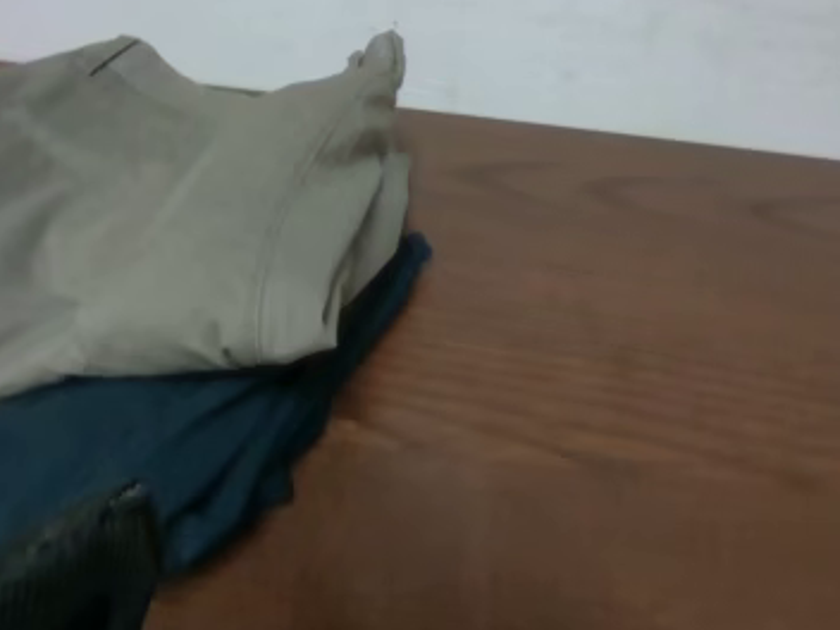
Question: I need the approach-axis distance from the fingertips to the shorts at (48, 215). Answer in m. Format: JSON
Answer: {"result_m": 0.223}

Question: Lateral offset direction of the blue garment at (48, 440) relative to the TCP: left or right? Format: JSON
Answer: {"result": "left"}

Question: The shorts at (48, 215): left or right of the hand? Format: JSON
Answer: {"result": "left"}

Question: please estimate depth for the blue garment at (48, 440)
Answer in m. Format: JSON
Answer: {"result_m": 0.248}

